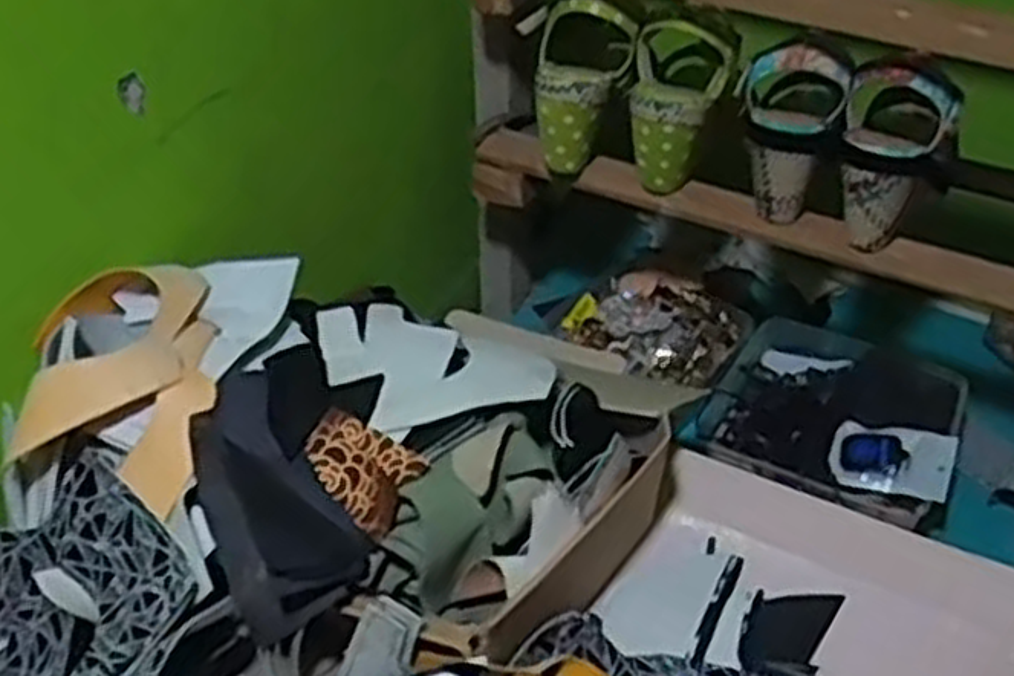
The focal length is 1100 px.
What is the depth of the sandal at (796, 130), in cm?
84.9
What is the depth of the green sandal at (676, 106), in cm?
87.7
